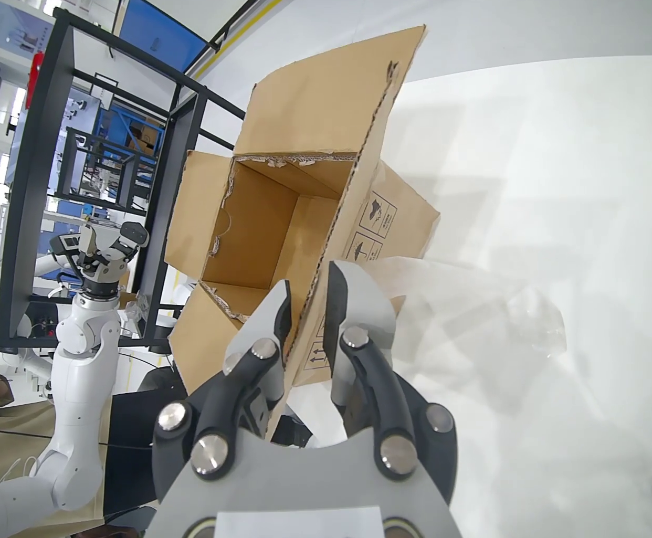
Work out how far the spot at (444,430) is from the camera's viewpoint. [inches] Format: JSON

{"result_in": 2.6}

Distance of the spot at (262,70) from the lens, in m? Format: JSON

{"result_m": 2.103}

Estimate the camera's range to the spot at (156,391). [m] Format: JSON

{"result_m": 0.695}

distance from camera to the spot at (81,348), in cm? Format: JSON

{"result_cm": 45.9}

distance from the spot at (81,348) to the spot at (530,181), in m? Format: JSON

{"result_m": 0.764}

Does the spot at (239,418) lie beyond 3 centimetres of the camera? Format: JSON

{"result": true}

